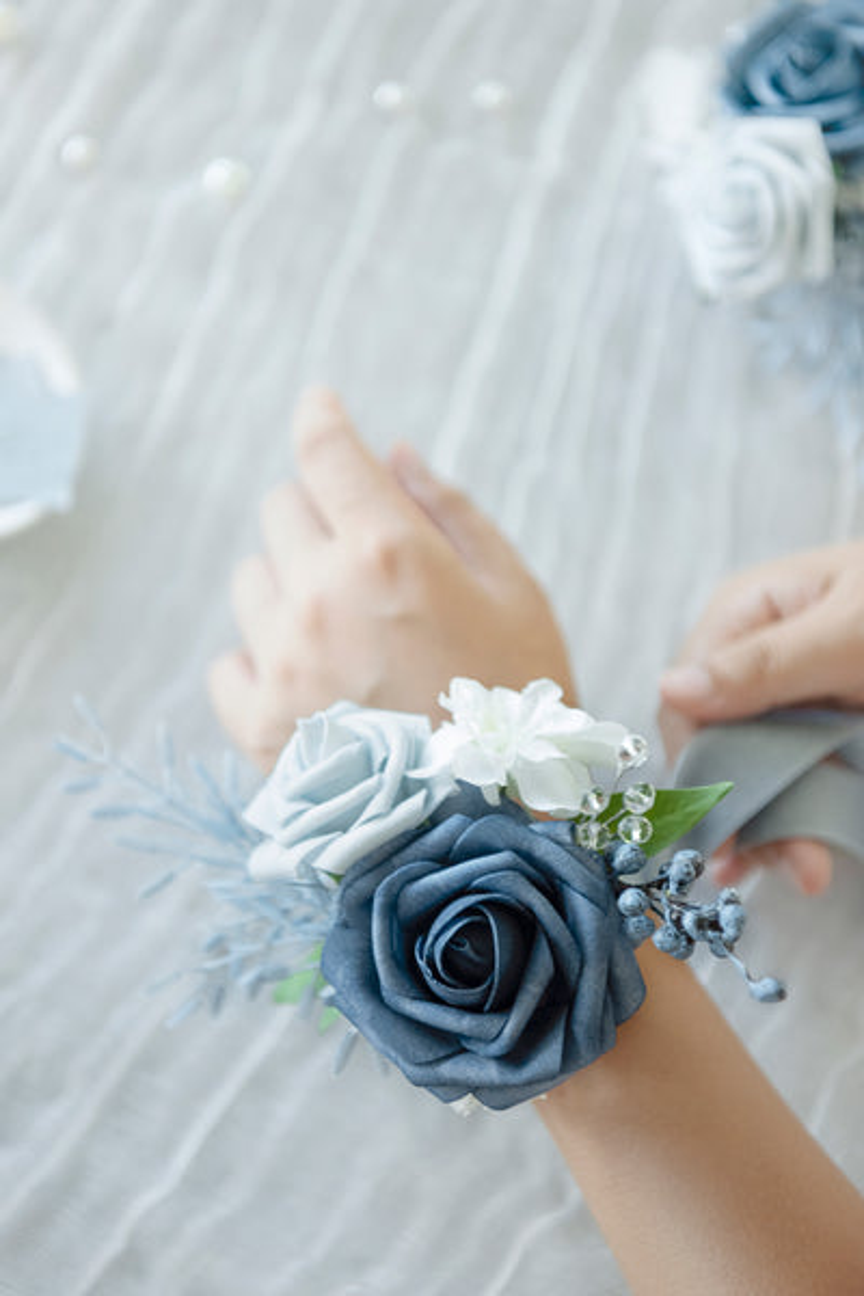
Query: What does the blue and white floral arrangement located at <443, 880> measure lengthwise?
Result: 14.8cm.
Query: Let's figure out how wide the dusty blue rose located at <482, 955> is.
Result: 6.6cm.
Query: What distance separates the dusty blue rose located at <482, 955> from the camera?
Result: 37.0cm.
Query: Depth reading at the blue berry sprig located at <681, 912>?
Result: 38.1cm.
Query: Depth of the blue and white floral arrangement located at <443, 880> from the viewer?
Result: 36.8cm.
